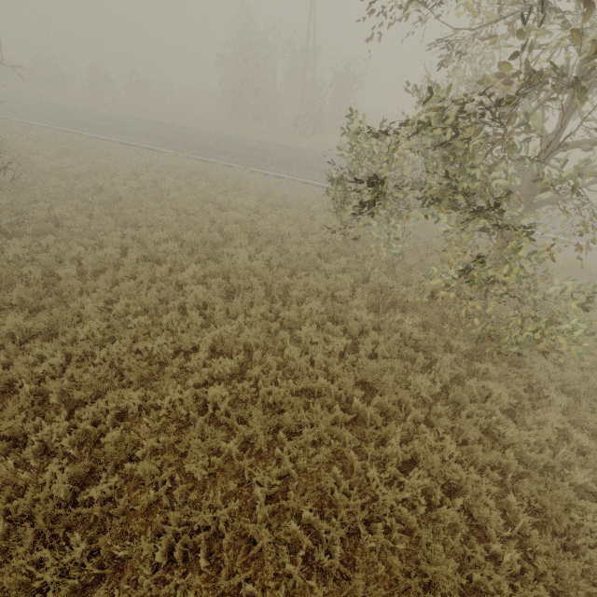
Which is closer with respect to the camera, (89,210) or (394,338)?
(394,338)

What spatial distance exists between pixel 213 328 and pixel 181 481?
3.38 meters

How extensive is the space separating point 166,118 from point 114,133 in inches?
322

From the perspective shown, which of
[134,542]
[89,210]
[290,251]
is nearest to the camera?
[134,542]

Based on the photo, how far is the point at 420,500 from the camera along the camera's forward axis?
477 cm

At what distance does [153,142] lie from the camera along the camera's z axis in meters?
20.1

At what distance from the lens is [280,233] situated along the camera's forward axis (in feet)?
36.6

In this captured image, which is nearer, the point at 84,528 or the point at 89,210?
the point at 84,528

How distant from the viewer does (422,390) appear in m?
6.29

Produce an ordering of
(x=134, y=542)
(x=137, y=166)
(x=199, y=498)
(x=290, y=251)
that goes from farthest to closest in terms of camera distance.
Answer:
1. (x=137, y=166)
2. (x=290, y=251)
3. (x=199, y=498)
4. (x=134, y=542)

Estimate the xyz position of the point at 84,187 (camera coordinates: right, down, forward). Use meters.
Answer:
(-9.63, -5.02, 13.43)

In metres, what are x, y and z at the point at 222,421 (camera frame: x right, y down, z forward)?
(-1.48, 2.38, 5.79)

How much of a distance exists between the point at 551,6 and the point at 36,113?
1313 inches

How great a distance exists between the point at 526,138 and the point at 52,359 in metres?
9.25

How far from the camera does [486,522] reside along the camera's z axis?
16.0 ft

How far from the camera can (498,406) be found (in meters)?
6.09

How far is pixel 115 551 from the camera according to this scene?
12.6 feet

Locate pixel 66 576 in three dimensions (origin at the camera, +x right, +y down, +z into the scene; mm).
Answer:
(-2997, 3588, 3859)

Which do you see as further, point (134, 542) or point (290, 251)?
point (290, 251)

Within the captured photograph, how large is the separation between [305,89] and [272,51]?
4.38 metres

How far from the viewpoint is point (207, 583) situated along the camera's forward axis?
408 cm

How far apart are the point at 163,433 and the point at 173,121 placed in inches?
1125

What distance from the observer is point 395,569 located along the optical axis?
4289 mm
